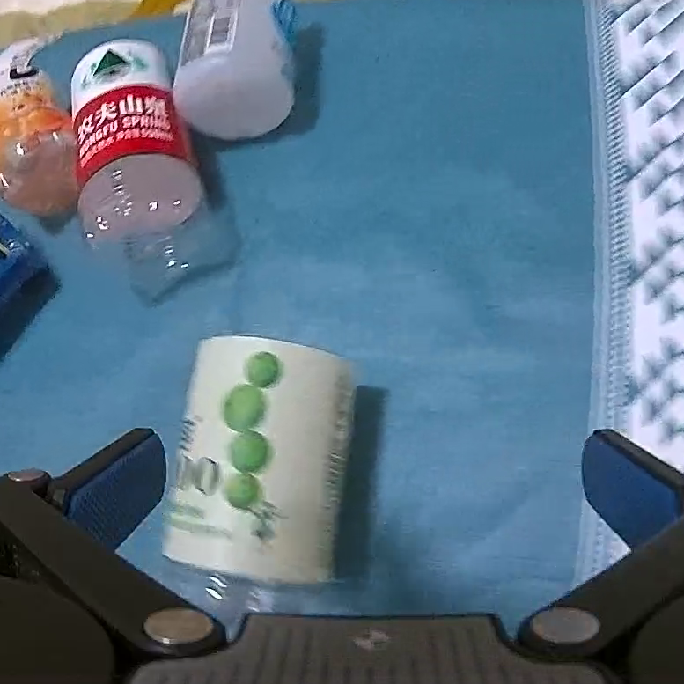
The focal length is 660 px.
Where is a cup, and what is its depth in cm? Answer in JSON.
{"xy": [263, 447], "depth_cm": 21.1}
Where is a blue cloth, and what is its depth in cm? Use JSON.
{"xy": [415, 221], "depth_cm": 29.6}
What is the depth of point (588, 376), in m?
0.251
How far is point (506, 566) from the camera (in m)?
0.232
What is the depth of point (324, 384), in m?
0.227
